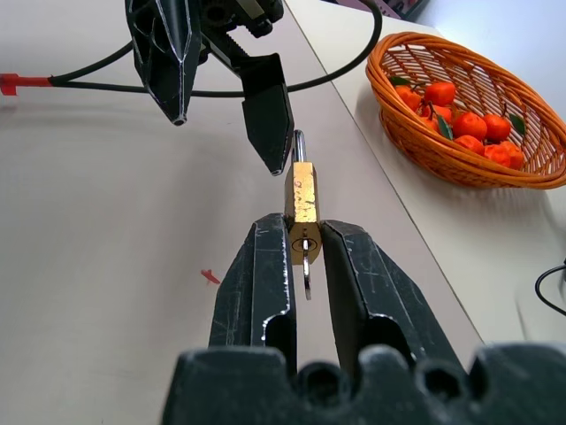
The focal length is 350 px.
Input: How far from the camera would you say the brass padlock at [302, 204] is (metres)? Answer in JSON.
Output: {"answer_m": 0.11}
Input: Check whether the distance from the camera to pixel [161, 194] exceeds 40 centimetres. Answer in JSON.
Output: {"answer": false}
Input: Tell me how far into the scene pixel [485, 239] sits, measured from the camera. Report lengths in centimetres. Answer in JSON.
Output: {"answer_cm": 38}
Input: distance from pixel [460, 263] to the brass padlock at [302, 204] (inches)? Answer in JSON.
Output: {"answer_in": 12}
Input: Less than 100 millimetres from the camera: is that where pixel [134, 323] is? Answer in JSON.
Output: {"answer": false}
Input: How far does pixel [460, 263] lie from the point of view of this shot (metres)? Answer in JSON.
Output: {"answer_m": 0.34}
